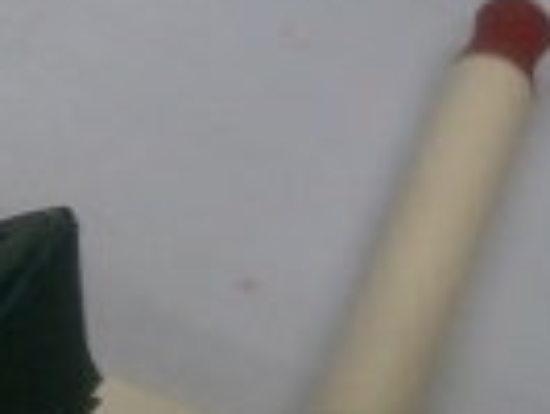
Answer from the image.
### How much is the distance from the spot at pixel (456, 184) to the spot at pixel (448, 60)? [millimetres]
52 mm or so.

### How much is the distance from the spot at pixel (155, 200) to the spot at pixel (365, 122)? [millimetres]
60 mm or so.

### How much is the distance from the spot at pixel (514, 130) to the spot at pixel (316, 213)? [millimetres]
57 mm or so.

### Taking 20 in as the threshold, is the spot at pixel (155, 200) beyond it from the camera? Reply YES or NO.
NO

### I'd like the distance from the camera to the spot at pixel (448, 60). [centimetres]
Its depth is about 25.3 cm.

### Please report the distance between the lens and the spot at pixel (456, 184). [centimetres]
21.6 cm from the camera.

